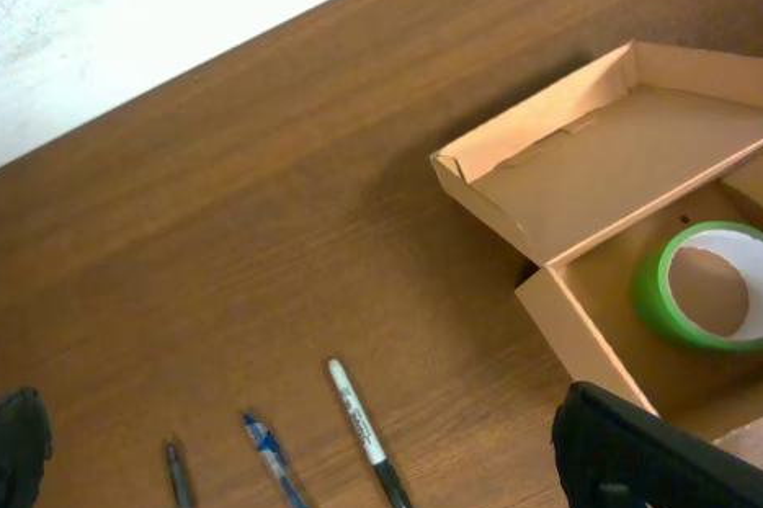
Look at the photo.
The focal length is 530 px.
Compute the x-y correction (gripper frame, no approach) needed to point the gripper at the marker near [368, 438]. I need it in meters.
The alignment correction needed for the marker near [368, 438] in the gripper frame is 0.049 meters to the right and 0.267 meters down.
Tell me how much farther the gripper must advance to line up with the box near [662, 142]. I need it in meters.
Estimated 0.295 meters.
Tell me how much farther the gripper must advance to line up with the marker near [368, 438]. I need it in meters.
Estimated 0.234 meters.
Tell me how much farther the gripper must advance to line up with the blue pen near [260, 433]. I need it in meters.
Estimated 0.247 meters.
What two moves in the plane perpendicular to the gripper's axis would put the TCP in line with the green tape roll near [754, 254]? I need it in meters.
Move 0.325 meters to the right and 0.115 meters down.
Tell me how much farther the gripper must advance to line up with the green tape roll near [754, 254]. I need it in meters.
Estimated 0.263 meters.
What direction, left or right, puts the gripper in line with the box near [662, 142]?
Right, as far as I can tell.
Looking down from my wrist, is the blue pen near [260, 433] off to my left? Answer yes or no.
yes
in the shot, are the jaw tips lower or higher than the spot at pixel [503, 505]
The jaw tips are higher in the shot.
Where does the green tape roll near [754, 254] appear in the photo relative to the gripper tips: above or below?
The green tape roll near [754, 254] appears above the gripper tips in the photo.
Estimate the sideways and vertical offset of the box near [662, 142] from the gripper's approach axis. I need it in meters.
To center the box near [662, 142] on the tool axis, the gripper moves 0.255 meters to the right and 0.041 meters down.
